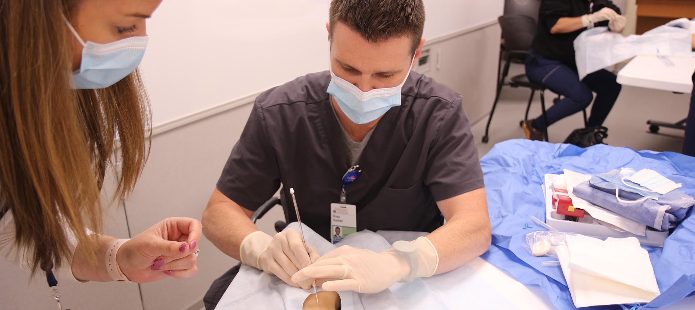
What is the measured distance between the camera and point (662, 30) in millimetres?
2729

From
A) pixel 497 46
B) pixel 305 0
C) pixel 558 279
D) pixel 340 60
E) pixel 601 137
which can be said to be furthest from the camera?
pixel 497 46

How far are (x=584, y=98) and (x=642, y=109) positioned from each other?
159 cm

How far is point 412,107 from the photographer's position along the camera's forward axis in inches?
51.6

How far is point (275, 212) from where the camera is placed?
2279 millimetres

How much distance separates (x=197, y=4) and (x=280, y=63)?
1.57ft

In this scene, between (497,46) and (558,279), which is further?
(497,46)

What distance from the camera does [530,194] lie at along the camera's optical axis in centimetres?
133

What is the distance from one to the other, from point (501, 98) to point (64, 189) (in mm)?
4629

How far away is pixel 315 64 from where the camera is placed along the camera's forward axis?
2196 mm

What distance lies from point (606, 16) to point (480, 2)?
91cm

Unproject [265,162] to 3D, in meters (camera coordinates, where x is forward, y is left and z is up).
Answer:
(1.30, 0.24, -0.02)

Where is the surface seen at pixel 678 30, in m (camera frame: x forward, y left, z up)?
(2.65, -1.92, 0.72)

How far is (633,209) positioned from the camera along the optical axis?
1.10 m

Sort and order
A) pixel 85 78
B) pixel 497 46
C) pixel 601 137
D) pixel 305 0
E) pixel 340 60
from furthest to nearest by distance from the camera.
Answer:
pixel 497 46, pixel 601 137, pixel 305 0, pixel 340 60, pixel 85 78

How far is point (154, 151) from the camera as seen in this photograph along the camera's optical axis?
167cm

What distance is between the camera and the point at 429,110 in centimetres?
129

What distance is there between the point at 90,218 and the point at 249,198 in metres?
0.53

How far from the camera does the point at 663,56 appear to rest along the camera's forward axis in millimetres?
2486

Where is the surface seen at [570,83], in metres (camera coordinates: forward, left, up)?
(3.13, -1.53, 0.49)

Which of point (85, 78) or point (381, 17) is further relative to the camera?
point (381, 17)

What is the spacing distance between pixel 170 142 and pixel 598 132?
88.4 inches

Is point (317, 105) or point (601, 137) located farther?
point (601, 137)
